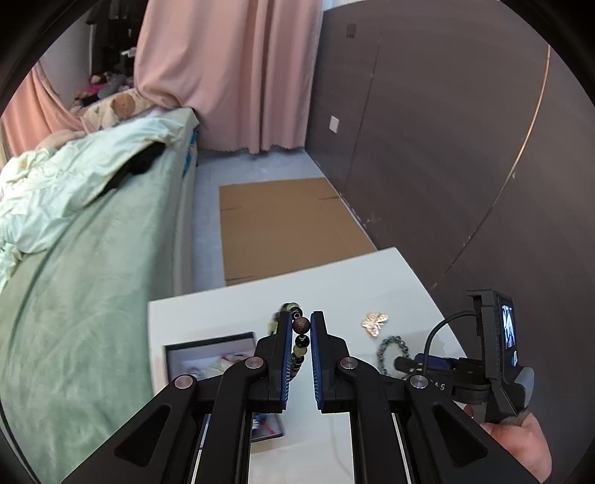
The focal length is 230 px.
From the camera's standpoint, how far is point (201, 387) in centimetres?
6.8

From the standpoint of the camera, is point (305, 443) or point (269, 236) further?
point (269, 236)

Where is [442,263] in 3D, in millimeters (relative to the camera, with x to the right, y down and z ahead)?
(482, 14, 663)

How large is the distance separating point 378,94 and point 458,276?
31.25 inches

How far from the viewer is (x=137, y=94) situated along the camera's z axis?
914 mm

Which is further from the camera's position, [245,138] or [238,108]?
[245,138]

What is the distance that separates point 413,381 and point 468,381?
147 millimetres

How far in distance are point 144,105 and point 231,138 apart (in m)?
0.693

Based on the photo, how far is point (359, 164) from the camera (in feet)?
3.379

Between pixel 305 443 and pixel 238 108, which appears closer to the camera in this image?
pixel 305 443

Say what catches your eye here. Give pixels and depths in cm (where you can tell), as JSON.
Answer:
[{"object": "green-and-black beaded bracelet", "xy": [299, 339]}, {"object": "black jewelry box", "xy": [208, 348], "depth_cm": 22.4}]

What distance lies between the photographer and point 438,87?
0.471m

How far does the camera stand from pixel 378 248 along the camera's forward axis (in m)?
1.018

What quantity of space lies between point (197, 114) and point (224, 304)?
4.391ft

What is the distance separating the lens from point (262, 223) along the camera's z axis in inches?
42.12

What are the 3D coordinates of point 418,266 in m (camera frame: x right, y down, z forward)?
(0.450, 0.029, 0.783)

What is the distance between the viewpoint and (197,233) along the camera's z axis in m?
0.985

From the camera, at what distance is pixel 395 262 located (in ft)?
1.261
